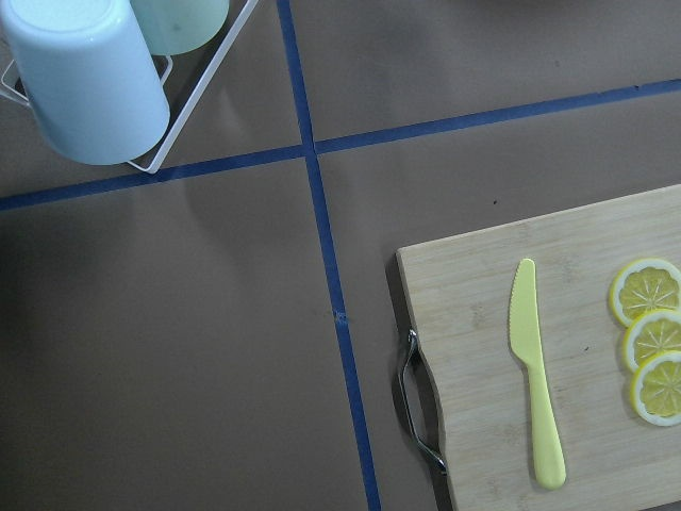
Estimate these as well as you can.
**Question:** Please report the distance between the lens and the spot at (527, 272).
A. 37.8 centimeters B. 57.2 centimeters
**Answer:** A. 37.8 centimeters

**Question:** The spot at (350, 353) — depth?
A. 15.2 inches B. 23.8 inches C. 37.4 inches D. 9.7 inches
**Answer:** A. 15.2 inches

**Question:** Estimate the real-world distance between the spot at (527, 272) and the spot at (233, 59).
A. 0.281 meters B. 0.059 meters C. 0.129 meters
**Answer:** A. 0.281 meters

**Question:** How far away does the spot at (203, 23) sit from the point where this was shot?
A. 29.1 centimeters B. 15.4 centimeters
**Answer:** A. 29.1 centimeters

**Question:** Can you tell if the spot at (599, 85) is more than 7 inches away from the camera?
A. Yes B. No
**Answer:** A. Yes

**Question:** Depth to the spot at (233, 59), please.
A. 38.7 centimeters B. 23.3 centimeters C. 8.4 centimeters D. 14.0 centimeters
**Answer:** A. 38.7 centimeters

